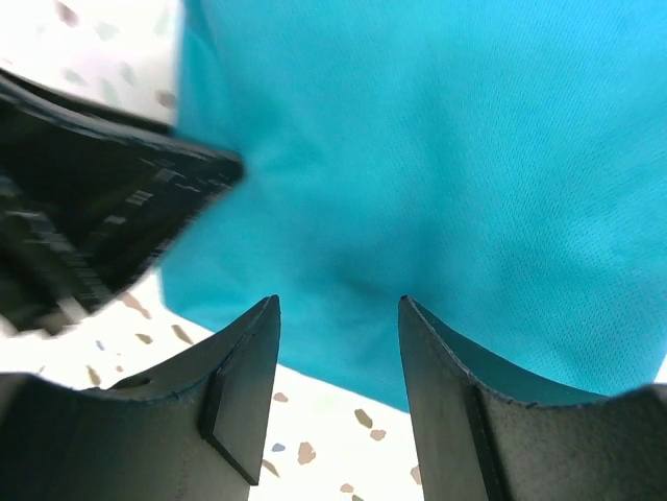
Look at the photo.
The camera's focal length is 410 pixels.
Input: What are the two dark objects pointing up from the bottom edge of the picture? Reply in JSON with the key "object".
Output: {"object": "gripper fingers"}
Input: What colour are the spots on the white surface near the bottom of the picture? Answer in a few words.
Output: Brown or tan
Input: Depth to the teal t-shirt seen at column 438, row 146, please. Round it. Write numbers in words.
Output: fifteen centimetres
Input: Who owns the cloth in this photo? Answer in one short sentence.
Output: I can't tell who owns the cloth from a photo.
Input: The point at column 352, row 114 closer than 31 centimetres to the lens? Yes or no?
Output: yes
